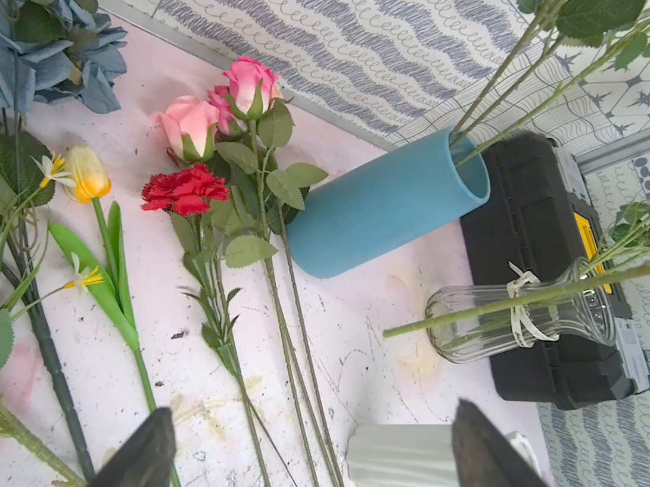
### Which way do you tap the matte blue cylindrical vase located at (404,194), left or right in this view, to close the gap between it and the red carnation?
Left.

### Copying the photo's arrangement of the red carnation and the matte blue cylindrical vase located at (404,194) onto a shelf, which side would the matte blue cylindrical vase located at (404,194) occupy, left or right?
Right.

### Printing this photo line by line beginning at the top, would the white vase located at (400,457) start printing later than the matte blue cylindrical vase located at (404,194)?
Yes.

